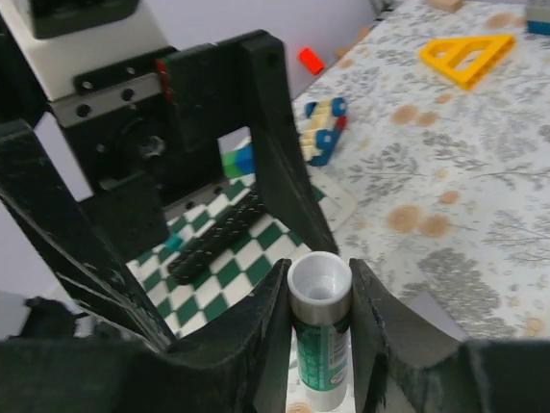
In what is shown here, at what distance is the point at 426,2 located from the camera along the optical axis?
718 millimetres

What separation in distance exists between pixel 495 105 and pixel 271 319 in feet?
1.609

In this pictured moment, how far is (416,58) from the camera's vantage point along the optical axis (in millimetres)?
629

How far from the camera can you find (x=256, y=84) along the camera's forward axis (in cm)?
20.9

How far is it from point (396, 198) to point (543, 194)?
156mm

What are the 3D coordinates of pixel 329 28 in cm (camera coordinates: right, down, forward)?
(11.0, -35.5, 83.1)

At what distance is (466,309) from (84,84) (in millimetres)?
332

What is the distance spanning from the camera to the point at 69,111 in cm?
18.7

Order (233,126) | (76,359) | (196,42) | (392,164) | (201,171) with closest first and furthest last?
(76,359) → (233,126) → (201,171) → (392,164) → (196,42)

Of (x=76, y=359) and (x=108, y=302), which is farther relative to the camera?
(x=108, y=302)

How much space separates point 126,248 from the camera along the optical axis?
0.773 ft

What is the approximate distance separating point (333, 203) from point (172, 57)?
1.197 ft

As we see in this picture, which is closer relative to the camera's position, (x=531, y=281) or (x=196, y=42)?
(x=531, y=281)

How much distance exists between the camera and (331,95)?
699 millimetres

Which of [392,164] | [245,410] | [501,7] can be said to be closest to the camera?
[245,410]

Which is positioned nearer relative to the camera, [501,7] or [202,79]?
[202,79]

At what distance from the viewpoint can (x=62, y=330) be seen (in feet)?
1.682

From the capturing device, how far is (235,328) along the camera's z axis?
86 millimetres

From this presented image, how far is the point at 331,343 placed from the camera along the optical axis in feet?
0.417

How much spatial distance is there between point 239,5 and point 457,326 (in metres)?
0.643

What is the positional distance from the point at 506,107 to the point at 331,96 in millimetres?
301

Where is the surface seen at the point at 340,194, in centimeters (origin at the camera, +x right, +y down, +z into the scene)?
(8.7, -1.5, 53.7)

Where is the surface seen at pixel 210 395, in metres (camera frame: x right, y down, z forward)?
(-0.007, 0.022, 0.048)
